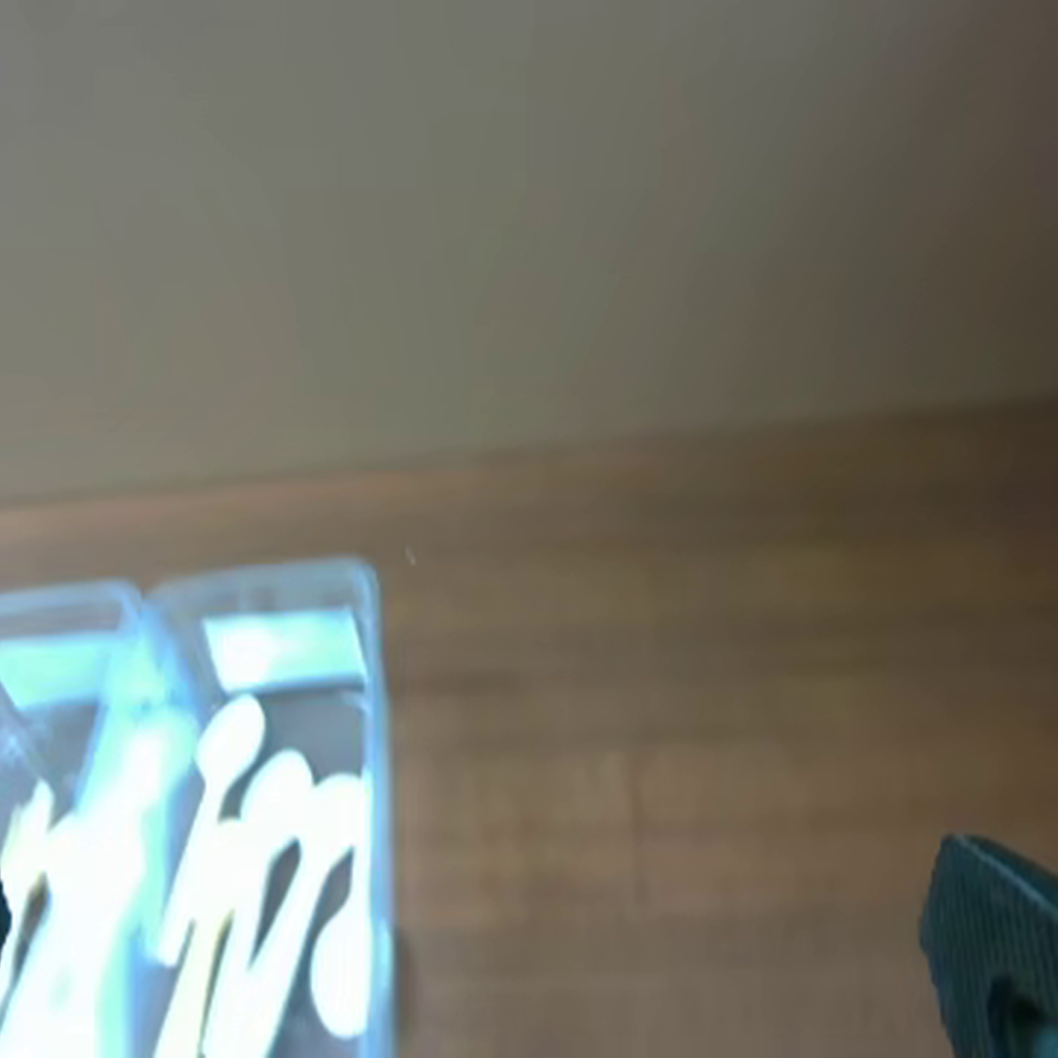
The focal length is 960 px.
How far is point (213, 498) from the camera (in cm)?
75.3
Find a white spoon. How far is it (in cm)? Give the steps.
Position in the image: (239, 724)
Edge pixels: (153, 960), (246, 697)
Apparent size = √((246 - 153)² + (960 - 697)²) = 279 px
True size ≈ 15.8 cm
Depth = focal length × true size / apparent size = 960 × 15.8 / 279 = 54.4 cm
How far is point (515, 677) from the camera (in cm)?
58.5
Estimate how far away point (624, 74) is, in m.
0.563
